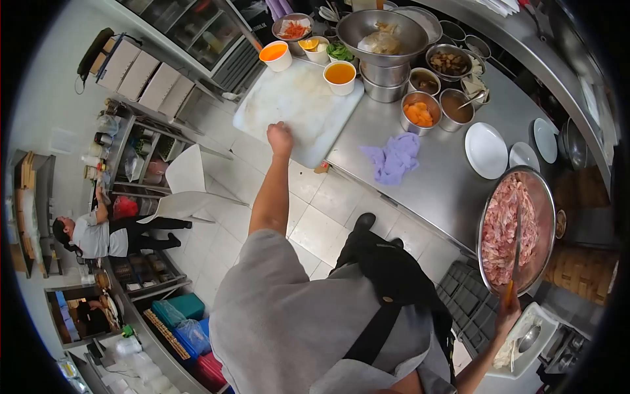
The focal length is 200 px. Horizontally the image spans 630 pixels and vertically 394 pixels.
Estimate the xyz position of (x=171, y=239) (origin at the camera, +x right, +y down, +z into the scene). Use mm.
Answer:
(-1546, 512, 1715)

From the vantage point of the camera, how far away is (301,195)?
1512 millimetres

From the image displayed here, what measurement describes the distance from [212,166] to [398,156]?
1652mm

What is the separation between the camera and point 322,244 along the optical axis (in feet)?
4.640

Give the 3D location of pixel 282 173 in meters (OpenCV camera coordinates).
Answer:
(-0.083, -0.044, 0.493)

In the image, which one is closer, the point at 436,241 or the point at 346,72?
the point at 346,72

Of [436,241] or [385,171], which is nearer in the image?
[385,171]

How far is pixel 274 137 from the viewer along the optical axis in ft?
1.778

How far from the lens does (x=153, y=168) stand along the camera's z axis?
150.3cm

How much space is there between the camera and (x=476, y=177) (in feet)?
1.615

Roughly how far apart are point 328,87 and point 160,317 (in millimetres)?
2052

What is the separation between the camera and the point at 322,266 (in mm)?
1389

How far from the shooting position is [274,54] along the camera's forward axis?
654mm

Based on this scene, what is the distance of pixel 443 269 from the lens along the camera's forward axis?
46.56 inches

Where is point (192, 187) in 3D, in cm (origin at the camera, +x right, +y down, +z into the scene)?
(-81.6, -2.8, 116.2)

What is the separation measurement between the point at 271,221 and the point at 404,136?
44.0cm

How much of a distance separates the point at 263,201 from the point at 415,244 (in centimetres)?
122.9

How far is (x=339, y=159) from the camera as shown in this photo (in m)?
0.619

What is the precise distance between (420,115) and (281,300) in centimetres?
61.3

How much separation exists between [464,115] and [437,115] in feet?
0.305
